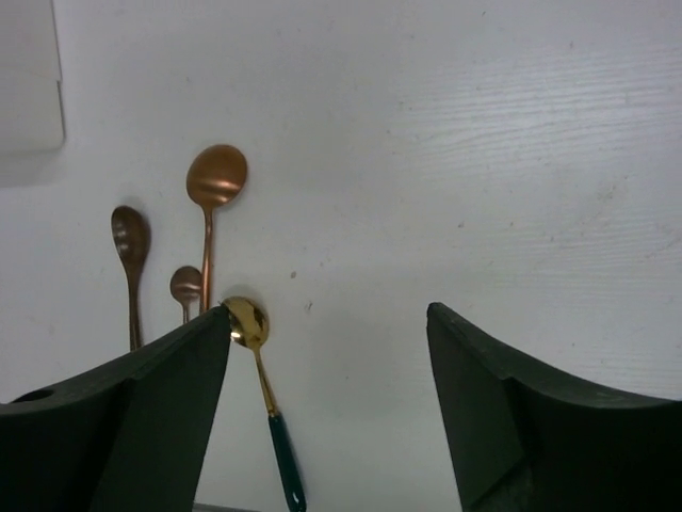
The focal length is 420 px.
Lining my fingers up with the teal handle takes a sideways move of 0.037 metres to the left.
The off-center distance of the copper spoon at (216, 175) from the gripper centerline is 0.088 metres to the left.
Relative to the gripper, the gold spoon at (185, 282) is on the left.
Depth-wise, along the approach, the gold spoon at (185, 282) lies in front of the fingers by 0.124 metres.
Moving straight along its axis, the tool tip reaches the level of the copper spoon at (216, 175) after 0.168 metres.
